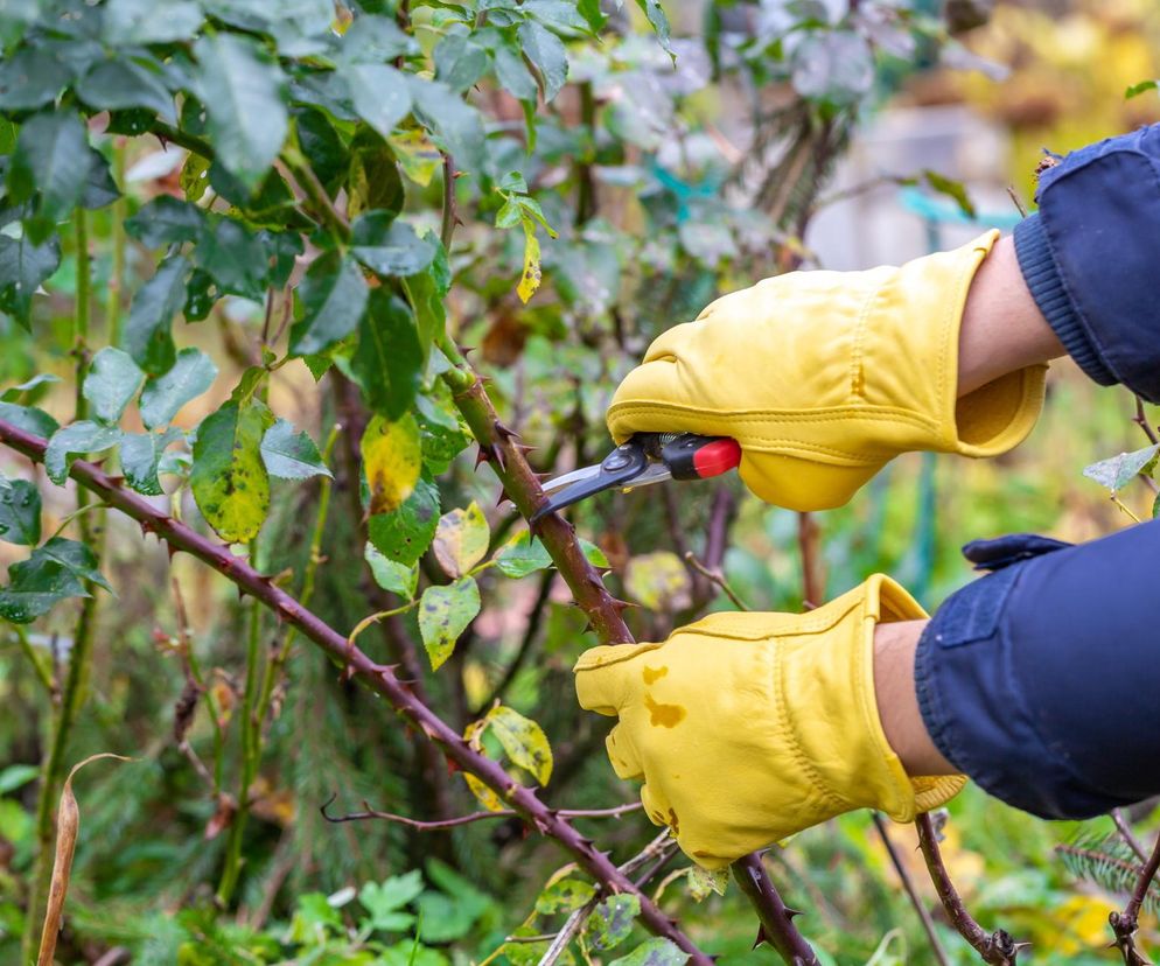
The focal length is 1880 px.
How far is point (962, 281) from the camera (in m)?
0.847
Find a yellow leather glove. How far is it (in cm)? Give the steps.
Location: (829, 378)
Edge pixels: (612, 403), (1046, 368)
Apparent span = √((1046 − 612)² + (403 − 368)²) = 435 px
True span ≈ 20.2 cm
Depth = focal length × true span ÷ apparent span = 1880 × 20.2 ÷ 435 = 87.3 cm
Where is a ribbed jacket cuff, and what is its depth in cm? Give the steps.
Location: (1056, 298)
Edge pixels: (1019, 223), (1102, 385)
Apparent span = √((1102 − 1019)² + (385 − 223)²) = 182 px
True span ≈ 8.2 cm
Depth = focal length × true span ÷ apparent span = 1880 × 8.2 ÷ 182 = 84.7 cm
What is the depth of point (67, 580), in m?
0.916
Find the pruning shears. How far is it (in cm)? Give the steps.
Location: (643, 466)
Edge pixels: (545, 491), (736, 442)
Apparent span = √((736 − 545)² + (491 − 442)²) = 197 px
True span ≈ 9.5 cm
Depth = focal length × true span ÷ apparent span = 1880 × 9.5 ÷ 197 = 90.7 cm
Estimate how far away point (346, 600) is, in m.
1.316
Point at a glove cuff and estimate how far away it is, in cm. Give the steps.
Location: (860, 712)
Edge pixels: (851, 590), (874, 807)
Apparent span = √((874 − 851)² + (807 − 590)²) = 218 px
True span ≈ 9.5 cm
Depth = focal length × true span ÷ apparent span = 1880 × 9.5 ÷ 218 = 81.9 cm
